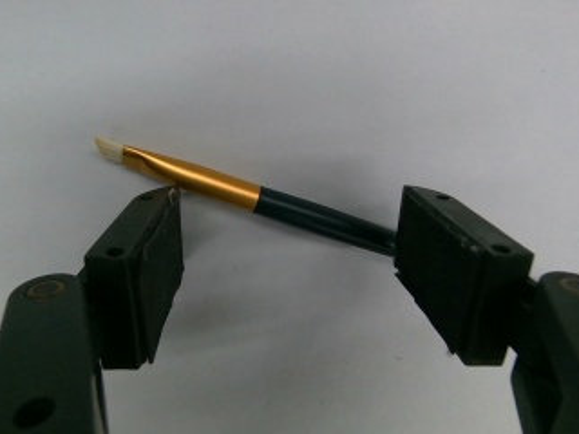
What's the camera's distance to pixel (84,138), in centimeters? 9.4
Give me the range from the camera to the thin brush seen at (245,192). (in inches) 4.1
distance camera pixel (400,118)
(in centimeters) 11.1
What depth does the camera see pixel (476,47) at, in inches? 4.4
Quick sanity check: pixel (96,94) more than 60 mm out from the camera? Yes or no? Yes
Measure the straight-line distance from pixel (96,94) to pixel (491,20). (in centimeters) 10.7
